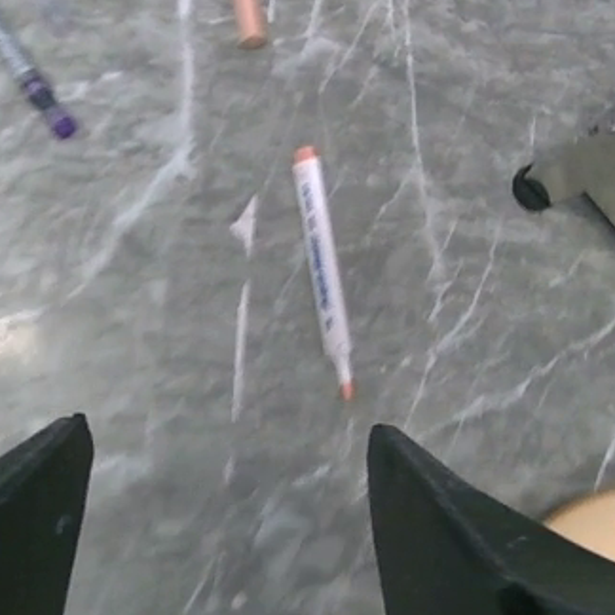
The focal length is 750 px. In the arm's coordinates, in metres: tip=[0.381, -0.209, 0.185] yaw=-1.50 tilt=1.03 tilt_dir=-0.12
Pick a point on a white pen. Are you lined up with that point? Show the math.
White pen: at (308, 175)
Where the gripper would land if lowered vertically: (127, 437)
Error right in the image ≈ 0.073 m
Error up in the image ≈ 0.114 m
Image right, in the arm's axes = (cos(yaw), sin(yaw)) = (cos(-1.50), sin(-1.50)) = (0.071, -0.997)
Image up, in the arm's axes = (-sin(yaw), cos(yaw)) = (0.997, 0.071)
Move = error right × image right + error up × image up = 0.073 × (0.071, -0.997) + 0.114 × (0.997, 0.071) = (0.119, -0.065) m
Goal = tip + move = (0.381, -0.209) + (0.119, -0.065) = (0.500, -0.274) m
Length of the move = √(0.119² + (-0.065)²) = 0.136 m
Lined up (within 0.02 m)? 0.136 ≥ 0.02, so no
